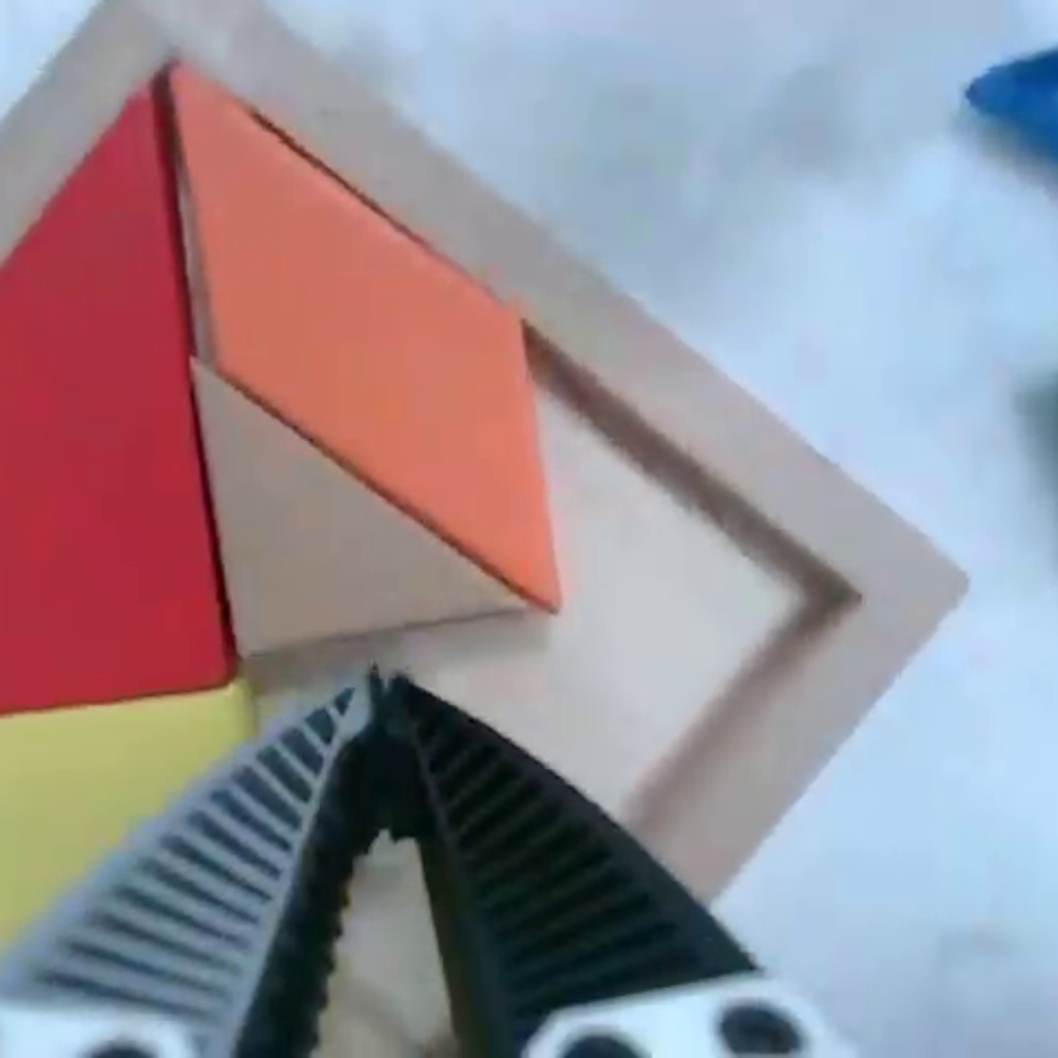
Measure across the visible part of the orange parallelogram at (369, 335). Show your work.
Real size ≈ 2.5 cm
Edges: (296, 429), (433, 253)
Apparent size = √((433 - 296)² + (429 - 253)²) = 223 px
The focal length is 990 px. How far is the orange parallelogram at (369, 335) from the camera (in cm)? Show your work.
Depth = focal length · real size / apparent size = 990 · 2.5 / 223 = 11.1 cm
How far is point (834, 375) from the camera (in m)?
0.123
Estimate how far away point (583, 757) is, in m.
0.123
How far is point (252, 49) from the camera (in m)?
0.118
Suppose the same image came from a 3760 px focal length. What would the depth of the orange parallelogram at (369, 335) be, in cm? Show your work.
Depth = focal length · real size / apparent size = 3760 · 2.5 / 223 = 42.2 cm
